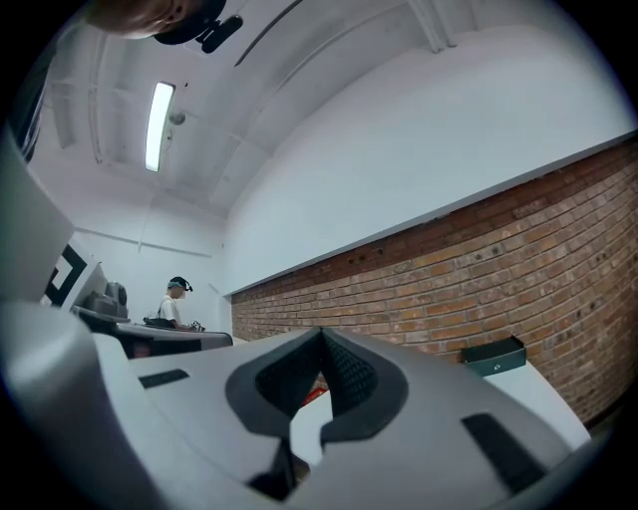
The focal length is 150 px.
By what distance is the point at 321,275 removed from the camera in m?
1.075

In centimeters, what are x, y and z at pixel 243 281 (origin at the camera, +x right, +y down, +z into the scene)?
(-91.3, 32.5, 166.6)

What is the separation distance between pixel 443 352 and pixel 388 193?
2.629ft

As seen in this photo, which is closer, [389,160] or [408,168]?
[408,168]

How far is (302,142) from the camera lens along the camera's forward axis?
1375mm

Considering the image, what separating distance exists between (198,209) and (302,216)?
292.6 centimetres

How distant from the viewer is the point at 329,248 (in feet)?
2.878

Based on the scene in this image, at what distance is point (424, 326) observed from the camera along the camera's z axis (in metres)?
0.588

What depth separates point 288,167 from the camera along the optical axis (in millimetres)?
1438

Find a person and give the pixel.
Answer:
[170, 302]

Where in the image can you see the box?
(493,356)

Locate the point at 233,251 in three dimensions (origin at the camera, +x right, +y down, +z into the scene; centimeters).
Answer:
(-133.0, -4.1, 212.7)

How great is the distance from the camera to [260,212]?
166.6cm

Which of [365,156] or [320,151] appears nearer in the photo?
[365,156]

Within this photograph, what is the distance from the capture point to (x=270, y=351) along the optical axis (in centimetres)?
7.1

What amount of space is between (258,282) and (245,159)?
188.3cm

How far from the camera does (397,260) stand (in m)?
0.742

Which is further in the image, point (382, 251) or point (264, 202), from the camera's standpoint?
point (264, 202)

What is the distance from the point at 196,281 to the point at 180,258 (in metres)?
0.519
